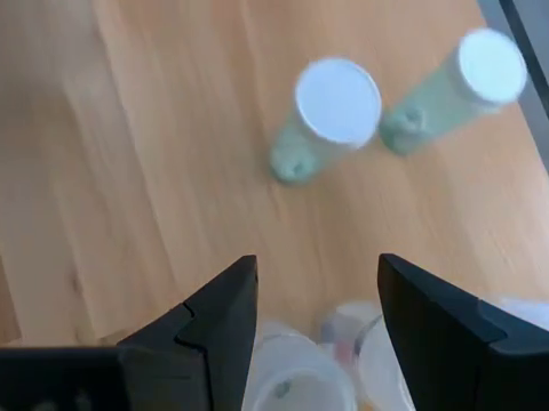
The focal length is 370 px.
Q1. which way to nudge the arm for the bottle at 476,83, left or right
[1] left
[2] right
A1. [2]

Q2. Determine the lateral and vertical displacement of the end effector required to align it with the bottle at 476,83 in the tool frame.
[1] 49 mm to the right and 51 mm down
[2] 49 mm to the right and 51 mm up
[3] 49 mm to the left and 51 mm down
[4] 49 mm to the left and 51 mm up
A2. [2]

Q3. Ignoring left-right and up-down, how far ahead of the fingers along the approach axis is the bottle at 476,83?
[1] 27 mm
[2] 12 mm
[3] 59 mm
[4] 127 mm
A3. [1]

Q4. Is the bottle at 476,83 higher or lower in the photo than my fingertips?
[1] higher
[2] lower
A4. [1]

